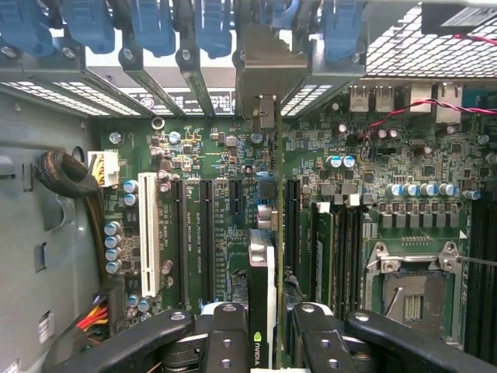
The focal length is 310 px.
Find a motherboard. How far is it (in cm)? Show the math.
Pixel: (377, 214)
Endpoints: (105, 203), (471, 227)
Apparent span = sqrt((471 - 105)^2 + (227 - 203)^2) = 367 px
Real span ≈ 27.4 cm
Distance = focal length * real span / apparent span = 310 * 27.4 / 367 = 23.1 cm
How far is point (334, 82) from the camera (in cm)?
12.3
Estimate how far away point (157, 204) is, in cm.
21.7
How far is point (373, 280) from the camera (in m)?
0.231
